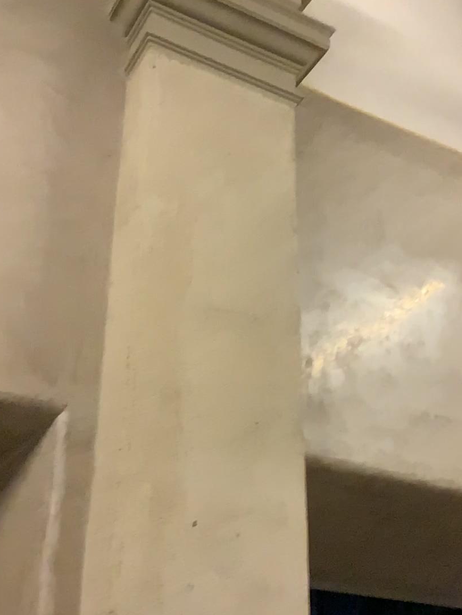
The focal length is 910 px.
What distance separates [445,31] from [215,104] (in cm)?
176

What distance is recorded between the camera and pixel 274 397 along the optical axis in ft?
8.23

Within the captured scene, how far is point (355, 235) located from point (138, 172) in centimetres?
95

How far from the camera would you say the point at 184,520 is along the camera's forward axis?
7.26ft

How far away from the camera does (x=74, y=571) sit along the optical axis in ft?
7.22

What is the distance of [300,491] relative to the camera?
8.02 ft

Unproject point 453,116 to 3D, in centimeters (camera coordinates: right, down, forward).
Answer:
(95, -82, 387)

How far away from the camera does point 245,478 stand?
7.71 feet

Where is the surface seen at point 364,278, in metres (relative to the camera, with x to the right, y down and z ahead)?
(0.46, -0.10, 3.15)

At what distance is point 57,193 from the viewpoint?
2661mm

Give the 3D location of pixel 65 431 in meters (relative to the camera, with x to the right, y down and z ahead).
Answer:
(-0.43, 0.32, 2.37)

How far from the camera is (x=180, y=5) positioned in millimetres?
2949

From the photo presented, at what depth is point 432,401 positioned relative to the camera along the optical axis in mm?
3060

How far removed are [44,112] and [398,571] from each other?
6.62 ft

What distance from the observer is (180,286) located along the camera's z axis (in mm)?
2511
